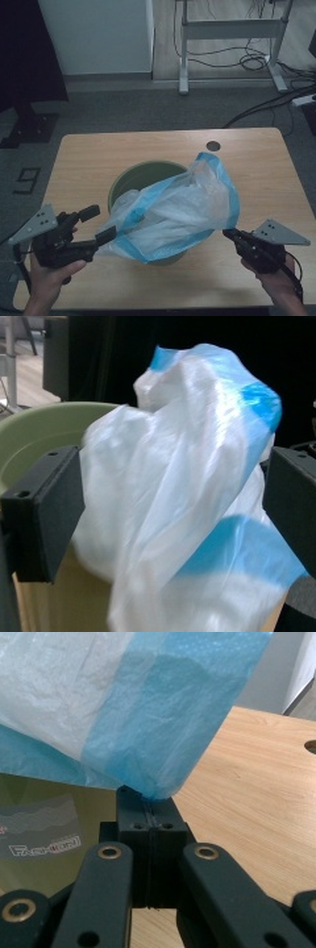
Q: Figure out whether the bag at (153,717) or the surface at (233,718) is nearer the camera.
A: the bag at (153,717)
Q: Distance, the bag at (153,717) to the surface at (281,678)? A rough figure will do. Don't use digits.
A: one hundred eighty-seven centimetres
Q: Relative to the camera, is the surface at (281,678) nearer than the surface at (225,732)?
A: no
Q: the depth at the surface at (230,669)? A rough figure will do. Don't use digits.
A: eight centimetres
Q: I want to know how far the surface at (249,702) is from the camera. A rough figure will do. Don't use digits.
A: one hundred eighty-seven centimetres
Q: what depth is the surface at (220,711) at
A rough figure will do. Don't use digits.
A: nine centimetres
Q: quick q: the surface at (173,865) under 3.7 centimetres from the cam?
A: no
